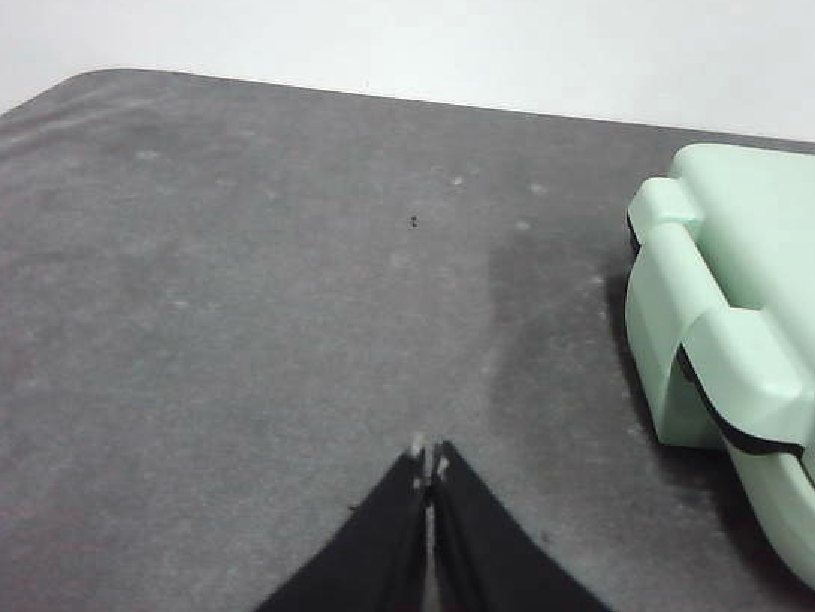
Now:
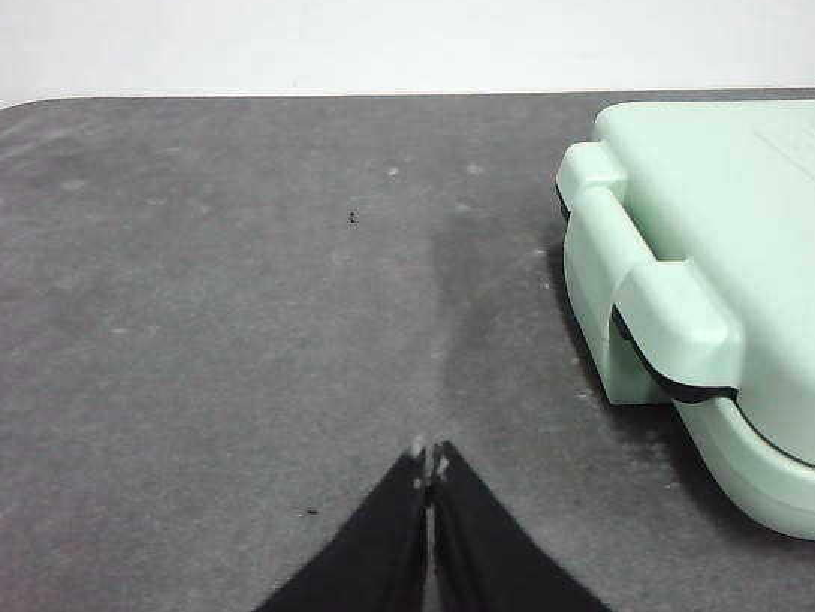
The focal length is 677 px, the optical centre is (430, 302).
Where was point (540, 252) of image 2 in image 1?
[599, 280]
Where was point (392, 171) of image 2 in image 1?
[457, 181]
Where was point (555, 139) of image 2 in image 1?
[623, 170]
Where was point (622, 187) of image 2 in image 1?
[698, 228]
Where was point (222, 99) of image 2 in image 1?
[296, 89]
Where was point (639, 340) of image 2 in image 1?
[705, 384]
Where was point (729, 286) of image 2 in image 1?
[807, 342]
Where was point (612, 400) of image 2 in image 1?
[661, 439]
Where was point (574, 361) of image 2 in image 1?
[625, 394]
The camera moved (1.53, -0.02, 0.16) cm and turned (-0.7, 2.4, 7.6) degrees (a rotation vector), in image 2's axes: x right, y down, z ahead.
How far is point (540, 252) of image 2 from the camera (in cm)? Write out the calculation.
In image 1: (599, 280)
Lens distortion: small
Corrected for the turn = (599, 280) rotated by (0.7, -2.4, -7.6) degrees = (564, 252)
Disparity in x = 564 − 540 = 24 px
Pixels from centre = 564 − 430 = 134 px
Depth = (focal length × move right − pixels from centre × move ahead) / disparity = (677 × 1.53 − 134 × 0.16) / 24 = (1035.81 − 21.44) / 24 = 1014.37 / 24 = 42.3 cm
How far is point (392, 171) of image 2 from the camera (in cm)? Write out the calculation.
In image 1: (457, 181)
Lens distortion: small
Corrected for the turn = (457, 181) rotated by (0.7, -2.4, -7.6) degrees = (412, 172)
Disparity in x = 412 − 392 = 20 px
Pixels from centre = 412 − 430 = -18 px
Depth = (focal length × move right − pixels from centre × move ahead) / disparity = (677 × 1.53 − (-18) × 0.16) / 20 = (1035.81 − (-2.88)) / 20 = 1038.69 / 20 = 51.9 cm
